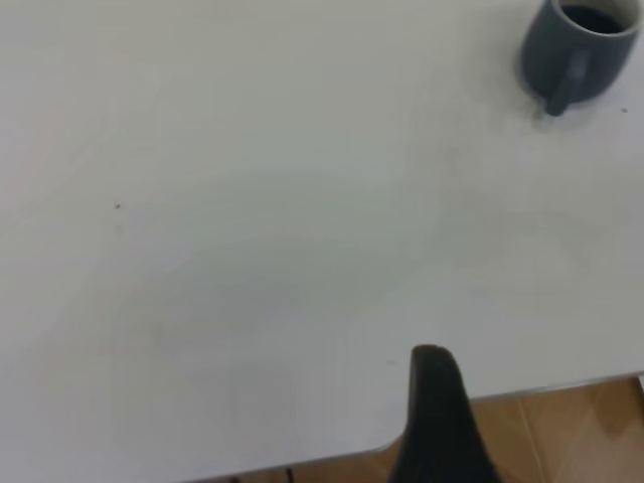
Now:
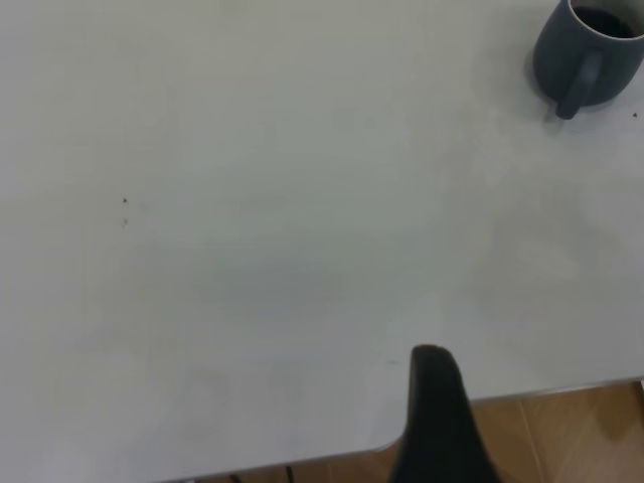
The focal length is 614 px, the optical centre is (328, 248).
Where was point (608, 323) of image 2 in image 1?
[604, 317]
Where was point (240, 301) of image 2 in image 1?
[236, 306]
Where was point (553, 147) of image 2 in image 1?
[544, 144]
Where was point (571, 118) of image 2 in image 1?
[560, 115]
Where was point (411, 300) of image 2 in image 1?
[406, 300]
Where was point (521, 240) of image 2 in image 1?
[515, 238]
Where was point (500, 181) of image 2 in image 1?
[492, 179]
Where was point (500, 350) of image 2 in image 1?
[497, 348]
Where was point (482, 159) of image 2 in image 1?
[473, 158]
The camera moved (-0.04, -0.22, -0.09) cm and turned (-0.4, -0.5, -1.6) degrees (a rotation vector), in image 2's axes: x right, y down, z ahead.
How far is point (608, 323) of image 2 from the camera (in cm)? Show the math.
In image 1: (604, 317)
Lens distortion: small
Corrected for the turn = (604, 317) rotated by (0.4, 0.5, 1.6) degrees = (608, 321)
Parallax in y = 321 - 323 = -2 px, too small to triangulate
Depth ≈ 49.2 cm
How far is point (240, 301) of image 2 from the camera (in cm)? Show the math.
In image 1: (236, 306)
Lens distortion: small
Corrected for the turn = (236, 306) rotated by (0.4, 0.5, 1.6) degrees = (240, 299)
Parallax in y = 299 - 301 = -2 px, too small to triangulate
Depth ≈ 49.8 cm
